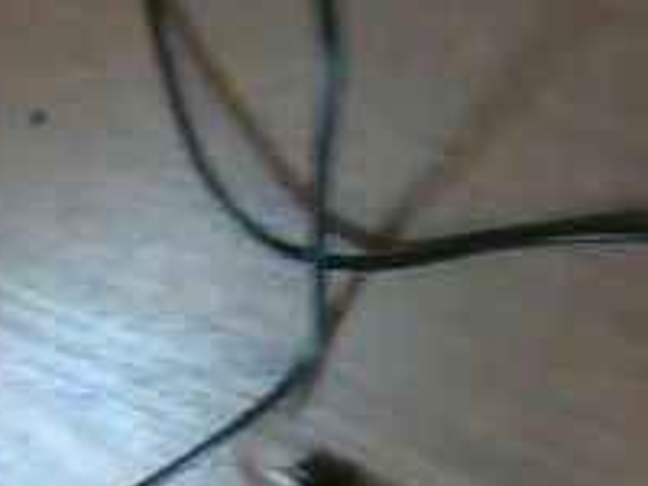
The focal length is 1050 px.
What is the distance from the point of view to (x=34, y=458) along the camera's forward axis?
0.325 metres

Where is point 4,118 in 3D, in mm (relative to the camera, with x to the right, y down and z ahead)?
(-89, -36, 290)

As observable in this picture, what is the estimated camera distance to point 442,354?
0.236m

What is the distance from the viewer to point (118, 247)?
279 millimetres

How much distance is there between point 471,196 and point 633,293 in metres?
0.035

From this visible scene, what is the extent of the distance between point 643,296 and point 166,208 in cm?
11.2

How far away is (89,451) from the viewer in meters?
0.308

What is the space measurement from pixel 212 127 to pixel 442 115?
0.186 feet

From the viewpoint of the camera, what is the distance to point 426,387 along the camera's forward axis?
0.240m

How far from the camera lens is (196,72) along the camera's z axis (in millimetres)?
252

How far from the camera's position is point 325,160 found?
239mm

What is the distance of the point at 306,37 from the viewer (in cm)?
23.4

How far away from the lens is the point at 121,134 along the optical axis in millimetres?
268

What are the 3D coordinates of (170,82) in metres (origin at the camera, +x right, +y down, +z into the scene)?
(-0.037, -0.038, 0.255)

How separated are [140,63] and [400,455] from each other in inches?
4.38

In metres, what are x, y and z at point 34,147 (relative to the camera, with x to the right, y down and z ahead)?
(-0.080, -0.027, 0.287)
